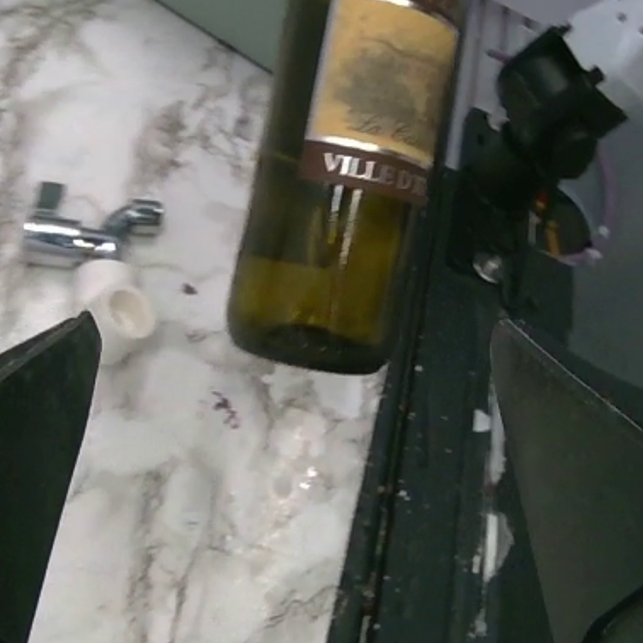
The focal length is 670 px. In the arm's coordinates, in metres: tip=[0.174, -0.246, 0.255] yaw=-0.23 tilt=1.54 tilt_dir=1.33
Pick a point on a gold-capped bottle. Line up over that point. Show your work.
Gold-capped bottle: pixel (369, 39)
Going straight down, the gripper lands at: (153, 573)
Error right in the image ~ 0.029 m
Error up in the image ~ 0.140 m
Image right, in the arm's axes = (cos(yaw), sin(yaw)) = (cos(-0.23), sin(-0.23)) = (0.974, -0.228)
Image up, in the arm's axes = (-sin(yaw), cos(yaw)) = (0.228, 0.974)
Move = error right * image right + error up * image up = 0.029 * (0.974, -0.228) + 0.140 * (0.228, 0.974) = (0.060, 0.130) m
Target = tip + move = (0.174, -0.246) + (0.060, 0.130) = (0.234, -0.116) m
Distance to move = sqrt(0.060**2 + 0.130**2) = 0.143 m
Lined up before moving (within 0.02 m)? 0.143 >= 0.02, so no
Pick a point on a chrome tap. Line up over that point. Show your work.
Chrome tap: pixel (58, 242)
Going straight down, the gripper lands at: (153, 573)
Error right in the image ~ -0.085 m
Error up in the image ~ 0.165 m
Image right, in the arm's axes = (cos(yaw), sin(yaw)) = (cos(-0.23), sin(-0.23)) = (0.974, -0.228)
Image up, in the arm's axes = (-sin(yaw), cos(yaw)) = (0.228, 0.974)
Move = error right * image right + error up * image up = -0.085 * (0.974, -0.228) + 0.165 * (0.228, 0.974) = (-0.045, 0.180) m
Target = tip + move = (0.174, -0.246) + (-0.045, 0.180) = (0.129, -0.066) m
Distance to move = sqrt((-0.045)**2 + 0.180**2) = 0.186 m
Lined up before moving (within 0.02 m)? 0.186 >= 0.02, so no
